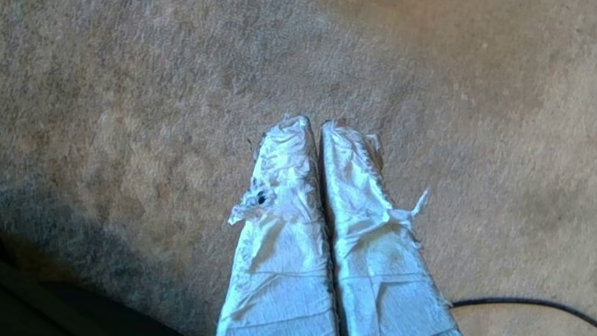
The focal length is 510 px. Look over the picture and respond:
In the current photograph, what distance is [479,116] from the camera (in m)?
0.536

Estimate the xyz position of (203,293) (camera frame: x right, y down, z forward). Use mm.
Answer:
(-108, 141, 565)

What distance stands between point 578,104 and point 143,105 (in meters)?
0.452

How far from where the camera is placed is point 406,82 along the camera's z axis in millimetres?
525

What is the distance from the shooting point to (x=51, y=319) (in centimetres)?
35.3

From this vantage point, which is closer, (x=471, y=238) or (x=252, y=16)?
(x=252, y=16)

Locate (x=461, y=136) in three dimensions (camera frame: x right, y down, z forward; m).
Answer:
(0.169, -0.033, 0.539)

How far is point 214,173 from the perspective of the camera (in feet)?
1.761

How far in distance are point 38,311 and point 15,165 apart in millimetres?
235

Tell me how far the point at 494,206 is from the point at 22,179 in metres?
0.510

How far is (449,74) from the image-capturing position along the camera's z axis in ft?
1.723

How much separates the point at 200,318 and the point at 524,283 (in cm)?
36.8

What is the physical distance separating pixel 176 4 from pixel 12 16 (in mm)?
168

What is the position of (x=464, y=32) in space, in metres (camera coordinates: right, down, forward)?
(0.165, -0.135, 0.517)

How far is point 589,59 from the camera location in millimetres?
530

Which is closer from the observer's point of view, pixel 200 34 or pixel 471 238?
pixel 200 34

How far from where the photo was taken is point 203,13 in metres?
0.504

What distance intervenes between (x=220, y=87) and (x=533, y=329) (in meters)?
0.449

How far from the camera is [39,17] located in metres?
0.496

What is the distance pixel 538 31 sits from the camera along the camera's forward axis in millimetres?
521
